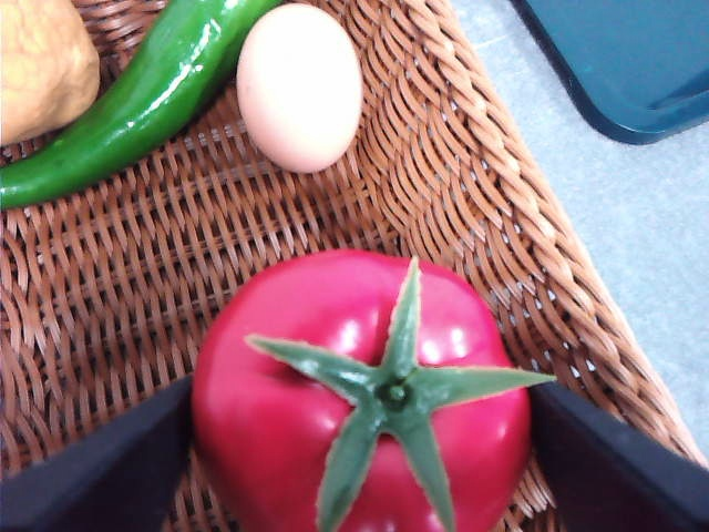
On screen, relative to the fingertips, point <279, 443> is lower.
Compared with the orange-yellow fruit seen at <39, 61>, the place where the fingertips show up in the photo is lower.
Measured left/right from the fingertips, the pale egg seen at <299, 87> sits 2.1 cm to the left.
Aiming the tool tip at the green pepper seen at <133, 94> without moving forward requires 8.1 cm to the left and 6.5 cm up.
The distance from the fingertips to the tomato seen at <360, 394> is 3.1 cm.
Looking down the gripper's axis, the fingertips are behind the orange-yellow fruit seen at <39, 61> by 5.6 cm.
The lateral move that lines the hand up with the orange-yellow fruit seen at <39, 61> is 9.7 cm to the left.
